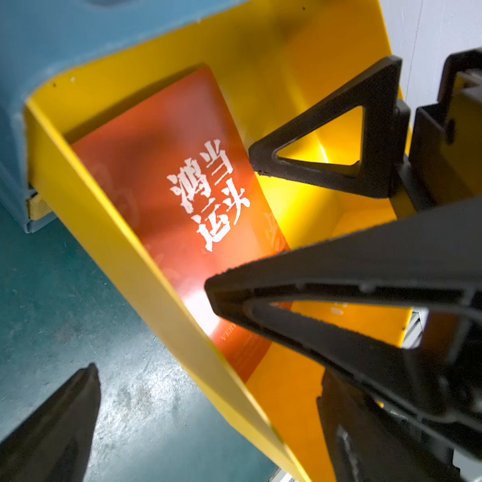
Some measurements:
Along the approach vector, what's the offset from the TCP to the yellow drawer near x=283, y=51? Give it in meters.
0.169m
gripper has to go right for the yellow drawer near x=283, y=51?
yes
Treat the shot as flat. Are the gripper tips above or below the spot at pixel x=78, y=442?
above
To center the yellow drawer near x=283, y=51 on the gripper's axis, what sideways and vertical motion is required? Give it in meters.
0.052m right; 0.113m up
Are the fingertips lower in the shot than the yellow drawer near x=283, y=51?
yes
